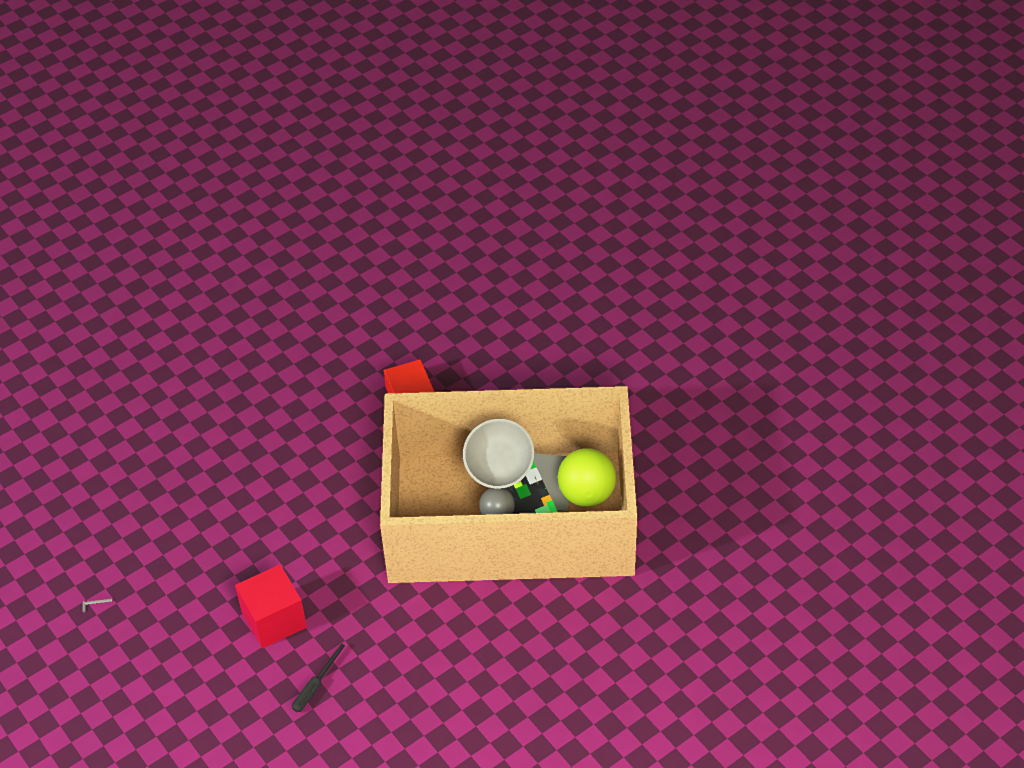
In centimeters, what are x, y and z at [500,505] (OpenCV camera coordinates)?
(-1.4, 14.5, 222.9)

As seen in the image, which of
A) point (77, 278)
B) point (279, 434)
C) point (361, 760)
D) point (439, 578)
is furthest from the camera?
point (77, 278)

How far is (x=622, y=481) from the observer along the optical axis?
7.488 ft

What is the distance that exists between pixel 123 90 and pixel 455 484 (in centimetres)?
93.5

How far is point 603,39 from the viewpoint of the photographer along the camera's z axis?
2.917 m

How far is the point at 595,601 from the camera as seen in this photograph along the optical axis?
2.243 metres

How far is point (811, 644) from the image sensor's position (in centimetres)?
219.6

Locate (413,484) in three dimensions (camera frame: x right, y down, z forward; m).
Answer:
(-0.125, 0.127, 2.360)

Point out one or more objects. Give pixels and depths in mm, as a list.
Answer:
- screwdriver (313, 684): 2162 mm
- bowl (498, 453): 2274 mm

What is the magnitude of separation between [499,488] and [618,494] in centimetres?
17.9

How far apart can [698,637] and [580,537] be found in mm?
183

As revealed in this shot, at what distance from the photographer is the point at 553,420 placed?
2.334 metres

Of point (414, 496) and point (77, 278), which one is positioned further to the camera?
point (77, 278)

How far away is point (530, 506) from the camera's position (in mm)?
2263

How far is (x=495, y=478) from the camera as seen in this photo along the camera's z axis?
7.425 feet

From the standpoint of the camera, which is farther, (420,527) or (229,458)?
(229,458)

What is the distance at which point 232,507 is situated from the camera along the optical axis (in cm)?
234.8

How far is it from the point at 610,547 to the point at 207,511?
517 millimetres
